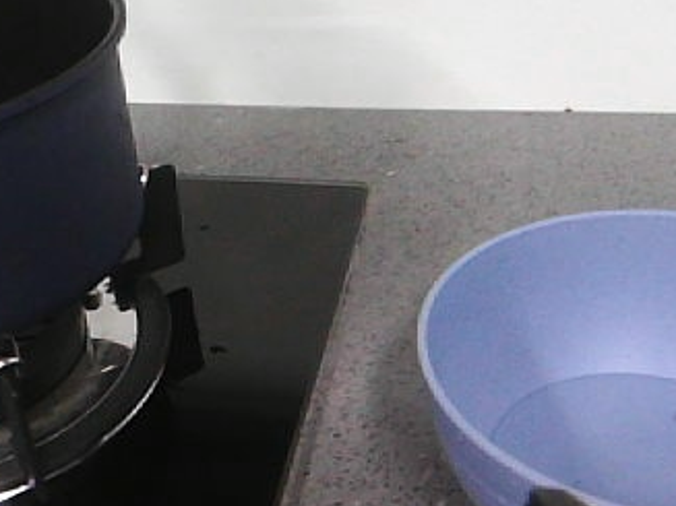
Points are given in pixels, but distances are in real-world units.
| range point (x=100, y=478) to point (x=670, y=378) | 21.2 cm. |
| point (x=263, y=124)–point (x=149, y=385) distance | 25.1 cm. |
| point (x=670, y=378) or point (x=515, y=77) in front | Point (x=670, y=378). |
